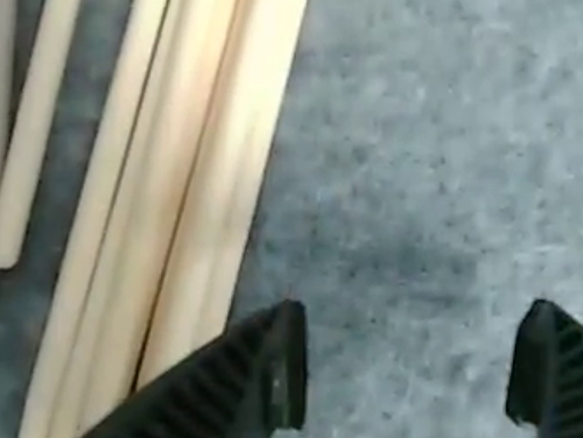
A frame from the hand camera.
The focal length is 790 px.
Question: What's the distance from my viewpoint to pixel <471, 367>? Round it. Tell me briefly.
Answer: Pixel <471, 367> is at a depth of 14 centimetres.

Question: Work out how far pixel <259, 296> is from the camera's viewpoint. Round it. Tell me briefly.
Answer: Pixel <259, 296> appears at a camera distance of 14 centimetres.

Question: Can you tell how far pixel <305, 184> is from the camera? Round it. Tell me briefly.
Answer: From the lens, pixel <305, 184> is about 14 centimetres away.

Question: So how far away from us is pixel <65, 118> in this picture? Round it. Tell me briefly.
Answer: Pixel <65, 118> has a depth from the camera of 15 centimetres.

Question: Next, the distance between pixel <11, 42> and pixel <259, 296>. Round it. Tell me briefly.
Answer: distance from pixel <11, 42> to pixel <259, 296> is roughly 6 centimetres

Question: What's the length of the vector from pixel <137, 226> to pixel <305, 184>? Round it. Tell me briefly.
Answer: The direct distance between pixel <137, 226> and pixel <305, 184> works out to 3 centimetres.

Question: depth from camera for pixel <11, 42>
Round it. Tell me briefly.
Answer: Pixel <11, 42> has a depth from the camera of 15 centimetres.

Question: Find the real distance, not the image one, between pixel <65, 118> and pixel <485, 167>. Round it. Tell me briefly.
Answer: A straight line from pixel <65, 118> to pixel <485, 167> would be 8 centimetres long.

